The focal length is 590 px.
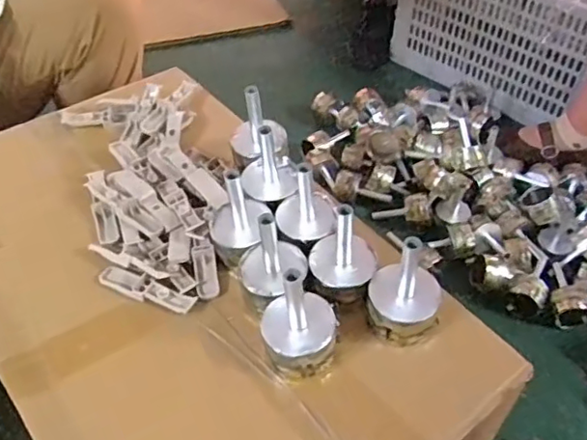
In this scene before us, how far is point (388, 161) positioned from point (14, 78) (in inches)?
26.66

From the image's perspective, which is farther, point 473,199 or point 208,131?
point 473,199

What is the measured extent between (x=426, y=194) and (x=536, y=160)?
274 millimetres

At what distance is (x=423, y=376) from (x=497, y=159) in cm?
79.9

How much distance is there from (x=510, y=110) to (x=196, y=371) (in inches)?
44.73

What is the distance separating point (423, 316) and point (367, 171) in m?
0.686

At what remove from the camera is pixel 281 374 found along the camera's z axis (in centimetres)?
50.3

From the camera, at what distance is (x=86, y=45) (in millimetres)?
785

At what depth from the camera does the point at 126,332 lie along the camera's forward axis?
21.07 inches

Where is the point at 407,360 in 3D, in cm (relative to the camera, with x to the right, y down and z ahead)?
(9.9, 12.2, 50.7)

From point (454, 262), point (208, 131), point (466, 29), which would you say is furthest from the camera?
point (466, 29)

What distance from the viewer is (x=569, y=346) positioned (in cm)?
91.0

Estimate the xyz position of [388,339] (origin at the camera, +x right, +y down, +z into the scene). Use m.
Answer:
(0.084, 0.105, 0.515)

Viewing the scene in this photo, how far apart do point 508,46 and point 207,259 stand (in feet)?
3.333

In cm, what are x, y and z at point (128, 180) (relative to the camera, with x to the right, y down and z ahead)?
(-17.7, -4.2, 64.2)

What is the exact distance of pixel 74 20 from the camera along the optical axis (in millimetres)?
793

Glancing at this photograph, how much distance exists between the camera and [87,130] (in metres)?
0.730

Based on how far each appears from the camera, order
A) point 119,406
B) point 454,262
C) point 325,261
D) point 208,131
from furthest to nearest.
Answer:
point 454,262 → point 208,131 → point 325,261 → point 119,406

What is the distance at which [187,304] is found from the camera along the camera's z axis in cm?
54.9

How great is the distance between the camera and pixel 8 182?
66.5cm

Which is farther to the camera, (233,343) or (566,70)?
(566,70)

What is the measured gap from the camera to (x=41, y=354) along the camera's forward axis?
51.9cm
